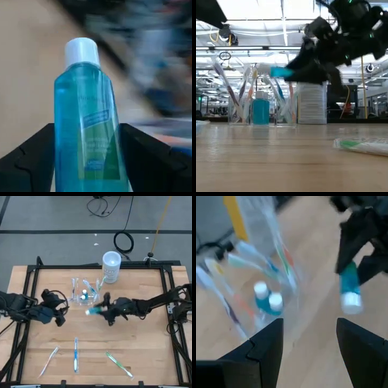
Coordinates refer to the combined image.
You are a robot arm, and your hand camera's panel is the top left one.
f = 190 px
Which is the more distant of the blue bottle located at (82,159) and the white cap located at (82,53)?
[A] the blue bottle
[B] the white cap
B

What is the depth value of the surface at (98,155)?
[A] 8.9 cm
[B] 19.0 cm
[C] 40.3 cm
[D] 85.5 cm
A

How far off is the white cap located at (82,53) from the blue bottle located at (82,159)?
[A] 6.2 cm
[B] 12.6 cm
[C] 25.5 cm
A

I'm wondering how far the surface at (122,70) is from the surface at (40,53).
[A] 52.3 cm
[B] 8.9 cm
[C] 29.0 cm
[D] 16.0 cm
C

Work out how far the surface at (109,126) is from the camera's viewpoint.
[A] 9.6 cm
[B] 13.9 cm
A

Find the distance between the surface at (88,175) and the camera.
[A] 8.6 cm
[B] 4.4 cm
A

